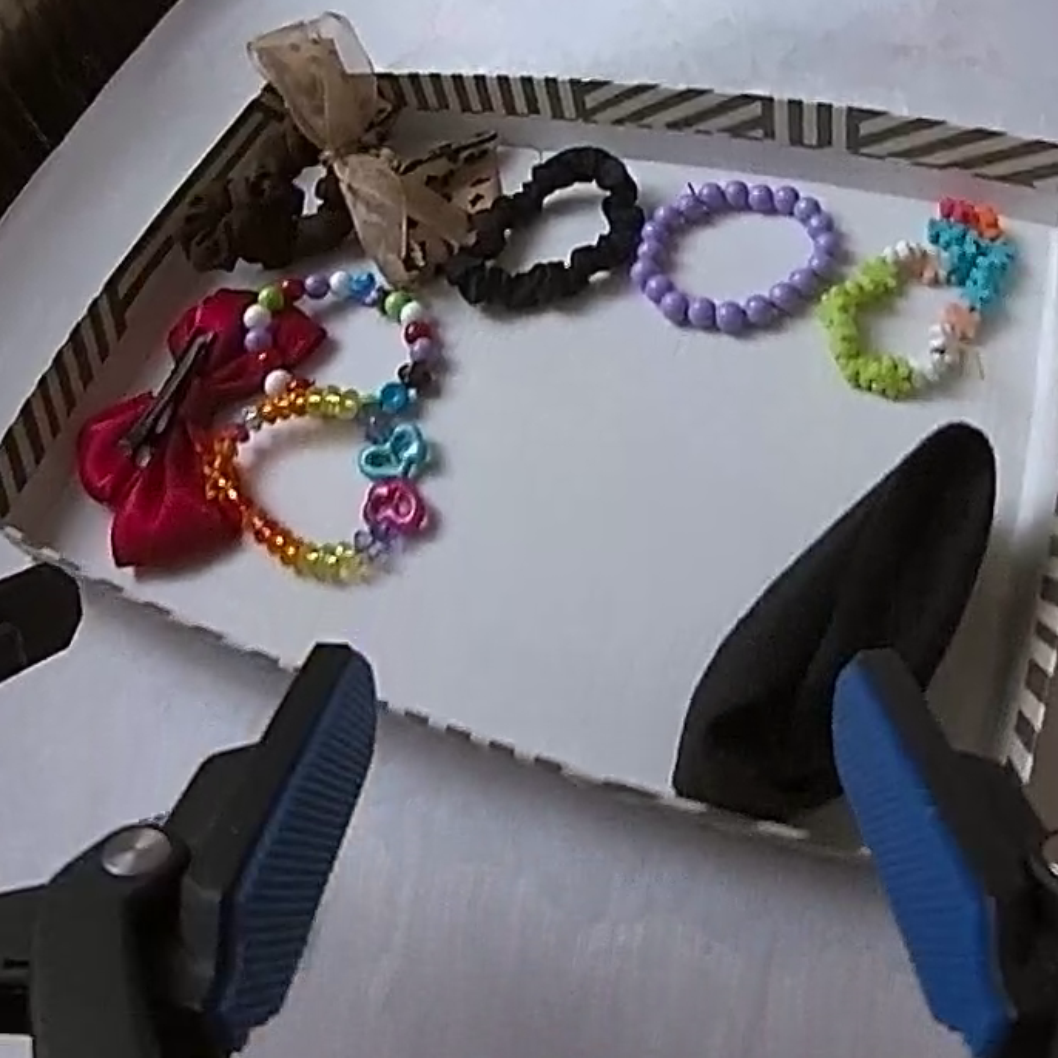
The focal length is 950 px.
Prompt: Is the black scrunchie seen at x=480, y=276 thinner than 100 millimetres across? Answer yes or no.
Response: Yes

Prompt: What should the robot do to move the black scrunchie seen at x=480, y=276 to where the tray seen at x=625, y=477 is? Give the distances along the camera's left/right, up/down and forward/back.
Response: Right: 47 millimetres, down: 65 millimetres and back: 36 millimetres

